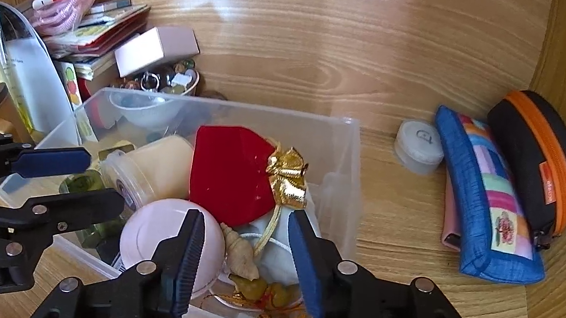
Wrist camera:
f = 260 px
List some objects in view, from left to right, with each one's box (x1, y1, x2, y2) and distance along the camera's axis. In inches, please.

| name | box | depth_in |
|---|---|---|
| white bowl | [109, 71, 200, 131] | 10.0 |
| small pink box | [115, 26, 200, 77] | 9.6 |
| round pink container | [120, 199, 225, 299] | 5.7 |
| red velvet pouch | [189, 126, 275, 227] | 6.8 |
| seashell | [220, 223, 259, 280] | 6.0 |
| small round white container | [394, 120, 444, 175] | 9.6 |
| small pink box | [441, 170, 462, 251] | 6.8 |

